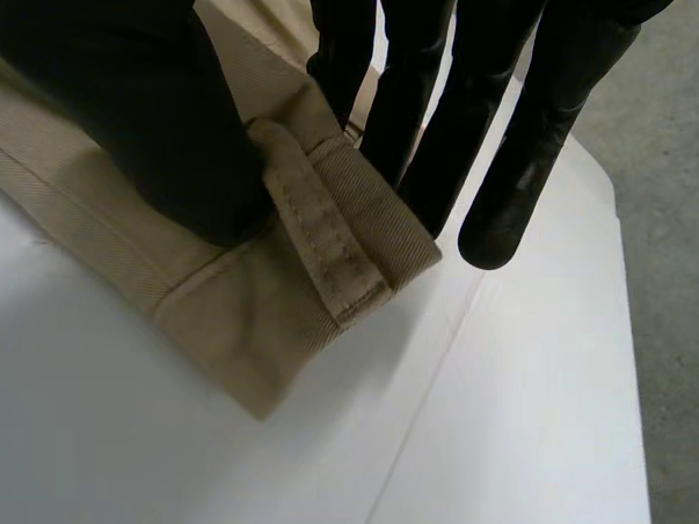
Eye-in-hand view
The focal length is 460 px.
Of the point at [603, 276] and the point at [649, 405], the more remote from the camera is the point at [649, 405].
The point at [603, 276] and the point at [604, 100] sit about 370 millimeters from each other.
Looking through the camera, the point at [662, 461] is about 817 millimeters away.
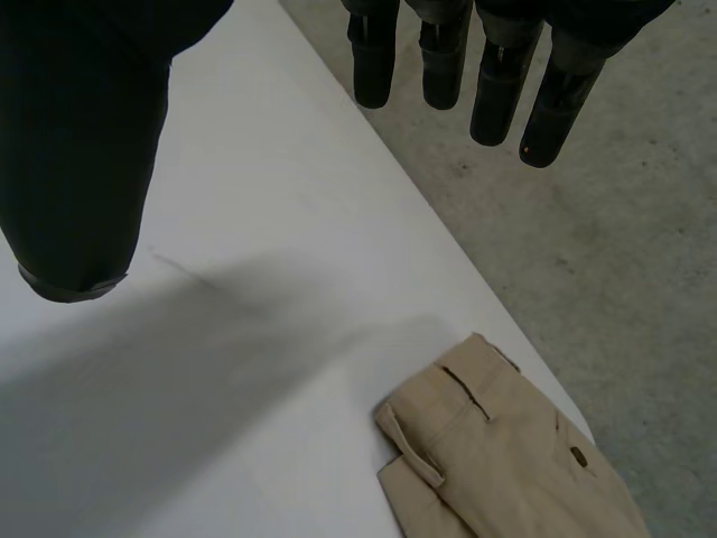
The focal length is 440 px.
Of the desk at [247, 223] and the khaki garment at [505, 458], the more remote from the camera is the desk.
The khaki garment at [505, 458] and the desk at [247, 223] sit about 233 millimeters from each other.
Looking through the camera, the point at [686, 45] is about 529 millimeters away.
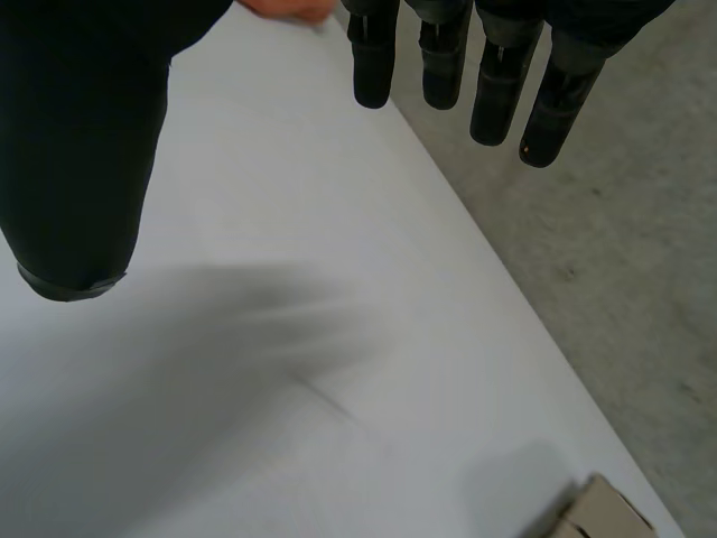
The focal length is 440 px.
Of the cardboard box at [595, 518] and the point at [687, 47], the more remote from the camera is the point at [687, 47].
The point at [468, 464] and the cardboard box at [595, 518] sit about 90 millimeters from each other.
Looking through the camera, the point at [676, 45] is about 565 millimeters away.
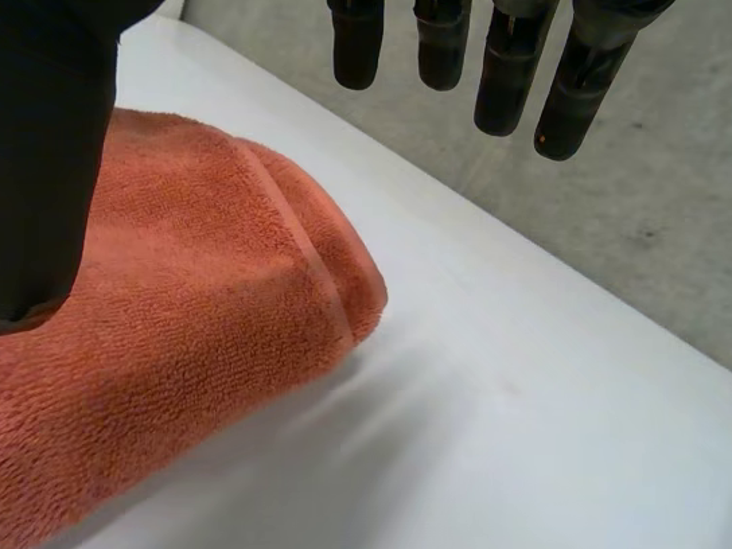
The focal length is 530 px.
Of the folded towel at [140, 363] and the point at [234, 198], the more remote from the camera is the point at [234, 198].
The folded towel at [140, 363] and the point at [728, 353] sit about 622 millimeters from each other.
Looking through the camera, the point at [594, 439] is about 334 millimeters away.
